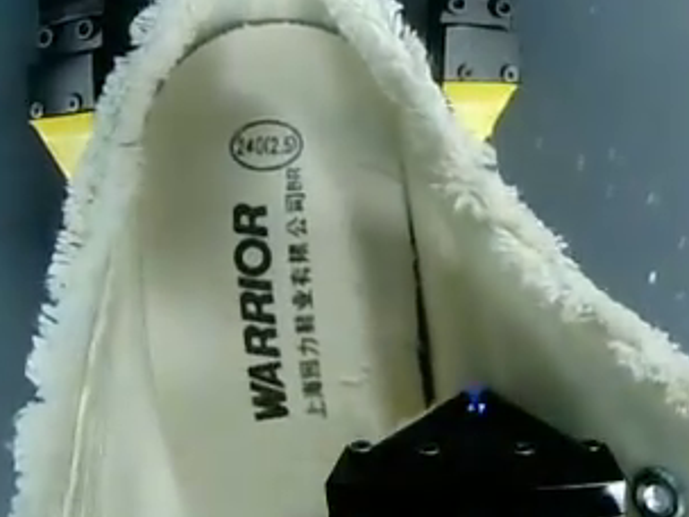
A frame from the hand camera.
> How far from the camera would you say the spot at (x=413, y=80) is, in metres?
0.089 metres, roughly.
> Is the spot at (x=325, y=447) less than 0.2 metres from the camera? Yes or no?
yes
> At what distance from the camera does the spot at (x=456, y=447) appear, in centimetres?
8.5 centimetres, roughly.
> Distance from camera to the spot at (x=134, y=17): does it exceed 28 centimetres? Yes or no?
no
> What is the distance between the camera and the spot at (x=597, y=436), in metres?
Approximately 0.074 metres.
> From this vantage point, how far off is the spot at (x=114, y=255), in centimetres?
Somewhere near 9.3 centimetres.
